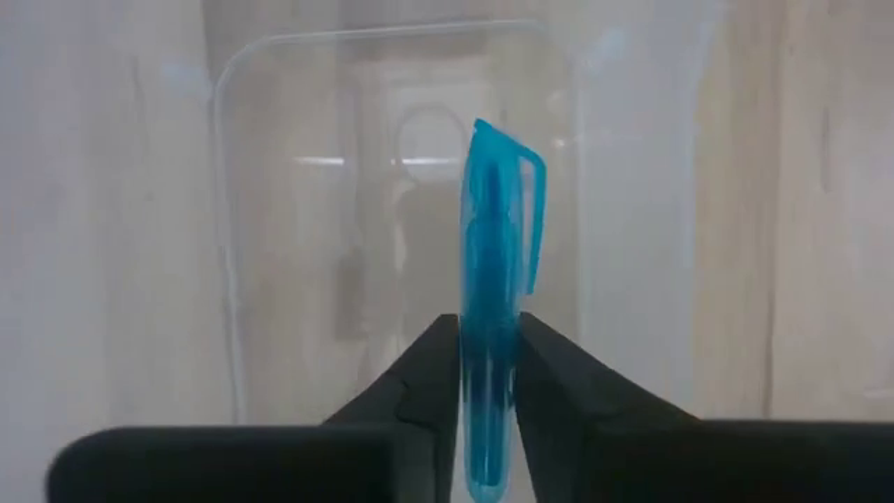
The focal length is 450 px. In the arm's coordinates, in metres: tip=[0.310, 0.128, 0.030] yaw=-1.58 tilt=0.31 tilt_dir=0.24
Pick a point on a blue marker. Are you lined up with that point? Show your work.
Blue marker: at (492, 280)
Spot straight below the gripper: (486, 331)
Gap right in the picture ≈ 0.001 m
Gap up in the picture ≈ 0.014 m
Picture right, in the arm's axes = (cos(yaw), sin(yaw)) = (cos(-1.58), sin(-1.58)) = (-0.009, -1.000)
Picture up, in the arm's axes = (-sin(yaw), cos(yaw)) = (1.000, -0.009)
Move = gap right · picture right + gap up · picture up = 0.001 · (-0.009, -1.000) + 0.014 · (1.000, -0.009) = (0.014, -0.001) m
Goal = tip + move = (0.310, 0.128) + (0.014, -0.001) = (0.324, 0.127) m
Distance to move = √(0.014² + (-0.001)²) = 0.014 m
Lined up (within 0.02 m)? 0.014 < 0.02, so yes
